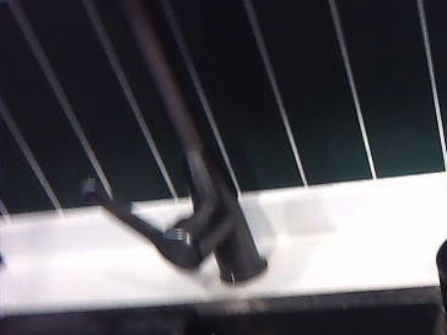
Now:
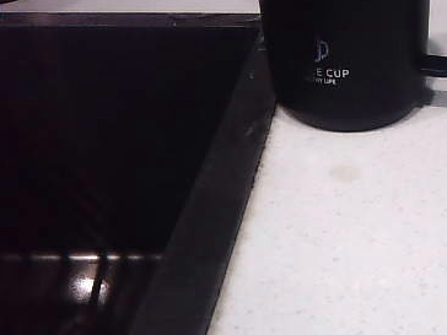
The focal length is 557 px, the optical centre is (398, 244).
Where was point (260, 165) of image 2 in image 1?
out of view
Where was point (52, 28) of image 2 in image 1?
[288, 311]
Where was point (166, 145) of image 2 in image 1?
out of view
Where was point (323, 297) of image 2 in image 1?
out of view
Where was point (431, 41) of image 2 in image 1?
out of view
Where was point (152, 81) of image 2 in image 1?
out of view
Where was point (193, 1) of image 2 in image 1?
[383, 269]
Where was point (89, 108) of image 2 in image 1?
out of view
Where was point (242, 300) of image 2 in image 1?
out of view
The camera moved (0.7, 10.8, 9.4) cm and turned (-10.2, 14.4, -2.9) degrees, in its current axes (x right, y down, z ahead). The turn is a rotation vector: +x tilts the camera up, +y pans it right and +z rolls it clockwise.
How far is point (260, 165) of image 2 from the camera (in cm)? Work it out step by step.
Same point in image 1: out of view, so can't triangulate
Depth ~ 26.3 cm
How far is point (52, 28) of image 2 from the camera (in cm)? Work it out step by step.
Same point in image 1: (288, 311)
Lens distortion: small
Without the rotation = (288, 311) rotated by (10.2, -14.4, 2.9) degrees = (131, 203)
Shift in y = 203 - 28 = 175 px
Pixels from centre = 203 - 244 = -41 px
Depth = (focal length * move down - pixels from centre * move ahead) / shift = (557 * 10.8 - (-41) * 9.4) / 175 = (6015.6 - (-385.4)) / 175 = 6401 / 175 = 36.6 cm
